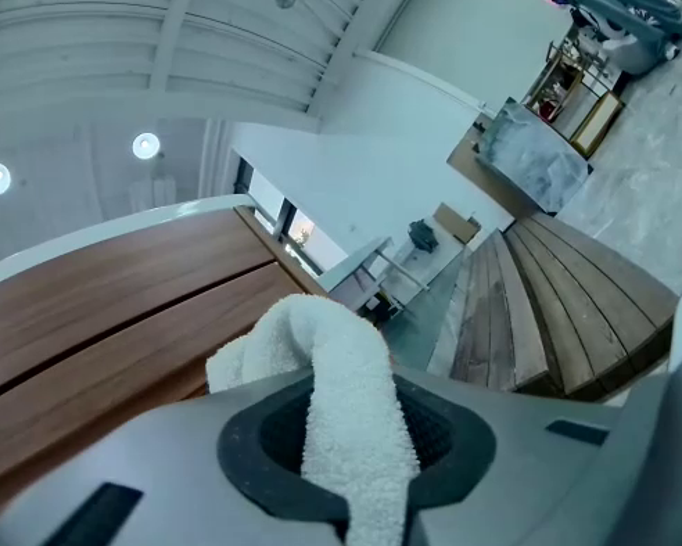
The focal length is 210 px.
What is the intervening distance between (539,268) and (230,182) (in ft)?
19.497

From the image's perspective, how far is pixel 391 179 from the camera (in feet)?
7.886

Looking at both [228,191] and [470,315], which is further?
[228,191]

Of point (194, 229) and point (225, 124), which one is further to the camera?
point (225, 124)

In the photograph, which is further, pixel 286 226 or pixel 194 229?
pixel 286 226

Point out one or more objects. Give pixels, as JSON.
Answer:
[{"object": "cloth", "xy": [350, 417]}, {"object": "brown door", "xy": [72, 327]}]

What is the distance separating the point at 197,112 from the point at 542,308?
9.062ft

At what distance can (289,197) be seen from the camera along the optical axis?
11.693 ft

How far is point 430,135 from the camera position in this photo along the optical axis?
194.0cm

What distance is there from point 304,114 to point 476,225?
2.579m

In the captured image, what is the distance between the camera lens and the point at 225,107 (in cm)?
157.1

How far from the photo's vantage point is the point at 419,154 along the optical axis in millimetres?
2100

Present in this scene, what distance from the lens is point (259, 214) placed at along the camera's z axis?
4661 millimetres

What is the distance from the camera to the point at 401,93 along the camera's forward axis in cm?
189.8

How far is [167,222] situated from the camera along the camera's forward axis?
0.475 ft

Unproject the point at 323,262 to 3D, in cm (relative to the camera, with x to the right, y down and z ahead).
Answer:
(-34.1, -20.3, 409.2)

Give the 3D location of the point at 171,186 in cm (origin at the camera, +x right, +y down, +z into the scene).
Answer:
(-410.5, -203.4, 404.9)

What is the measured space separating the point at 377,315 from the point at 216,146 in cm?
493.8
